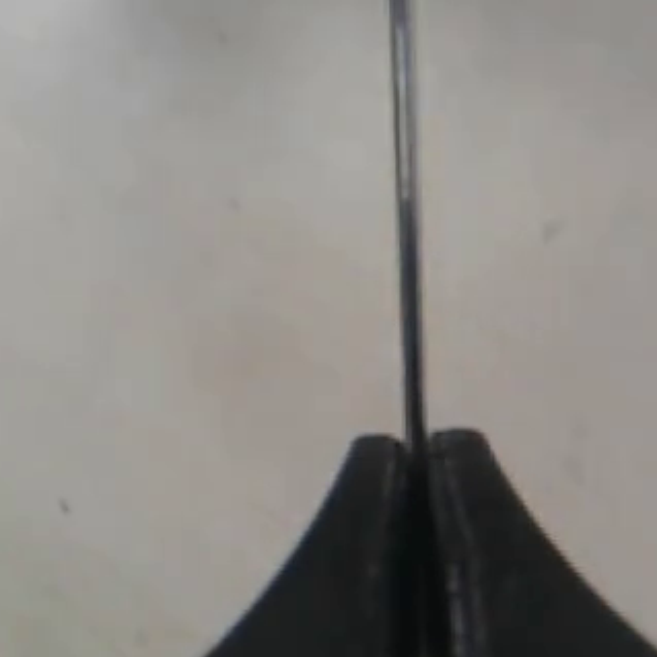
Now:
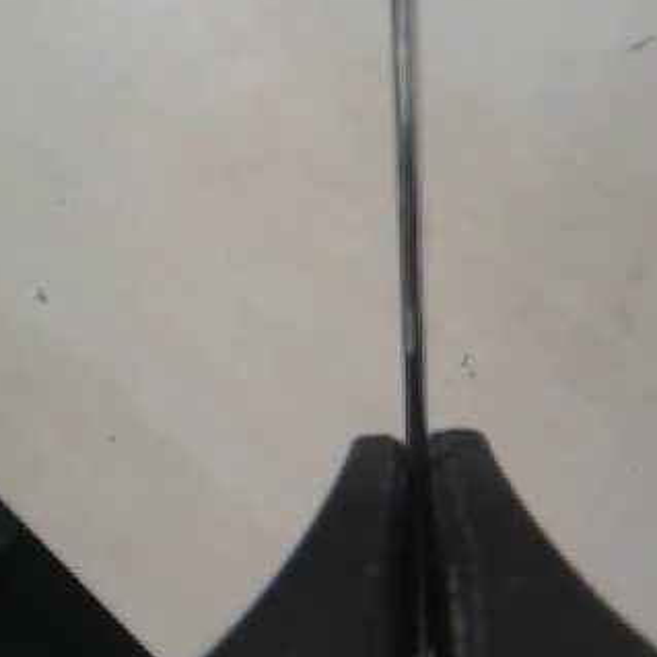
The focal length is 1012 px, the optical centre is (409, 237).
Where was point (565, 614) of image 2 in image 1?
on the gripper
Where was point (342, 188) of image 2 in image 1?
[312, 388]
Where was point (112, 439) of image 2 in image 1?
[129, 642]
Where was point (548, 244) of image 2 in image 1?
[492, 419]
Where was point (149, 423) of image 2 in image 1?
[162, 622]
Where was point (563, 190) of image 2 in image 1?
[497, 371]
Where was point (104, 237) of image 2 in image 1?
[107, 454]
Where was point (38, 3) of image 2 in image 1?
[34, 253]
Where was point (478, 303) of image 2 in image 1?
hidden
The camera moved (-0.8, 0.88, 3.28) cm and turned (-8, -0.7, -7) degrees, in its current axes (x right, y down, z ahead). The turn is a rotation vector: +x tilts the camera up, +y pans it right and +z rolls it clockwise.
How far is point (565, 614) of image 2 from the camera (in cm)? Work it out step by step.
In image 1: it moves with the camera, so can't triangulate
Depth ≈ 7.8 cm
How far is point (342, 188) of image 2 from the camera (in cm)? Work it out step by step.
In image 1: (312, 388)
Lens distortion: small
Corrected for the turn = (312, 388) rotated by (8, 0.7, 7) degrees = (316, 234)
Shift in y = 234 − 188 = 46 px
Pixels from centre = 234 − 237 = -3 px
Depth = (focal length × move down − pixels from centre × move ahead) ÷ shift = (1012 × 0.88 − (-3) × 3.28) ÷ 46 = (890.56 − (-9.84)) ÷ 46 = 900.4 ÷ 46 = 19.6 cm
